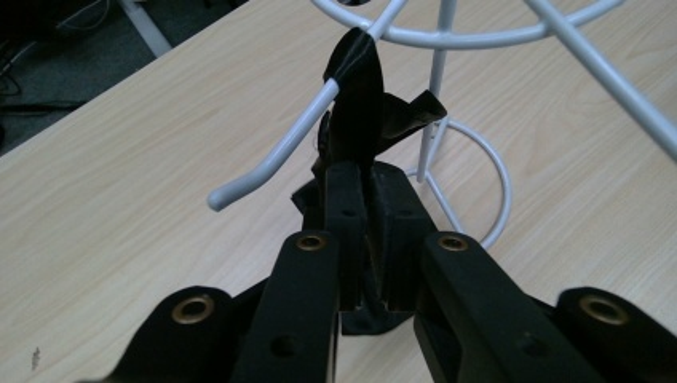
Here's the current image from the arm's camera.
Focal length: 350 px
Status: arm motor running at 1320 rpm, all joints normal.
Input: Guess how far the spot at <404, 216> is from the lens. Measure in cm.
Output: Approximately 8.5 cm.
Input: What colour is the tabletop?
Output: Light wood brown
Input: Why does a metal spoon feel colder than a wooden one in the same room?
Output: Metal conducts heat away from your hand faster than wood does.
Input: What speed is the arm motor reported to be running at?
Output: 1320 rpm
Input: Let me check the distance from the spot at <489, 348> to the spot near <360, 112>. Measure in cm.
Output: Approximately 7.0 cm.
Input: How far is the spot near <360, 112> from me, looking through this camera, in cm?
Output: Approximately 10.1 cm.
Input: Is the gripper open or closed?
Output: The gripper is closed, or nearly so, on a piece of black material.
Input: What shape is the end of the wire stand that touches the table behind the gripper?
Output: It is a rounded loop.
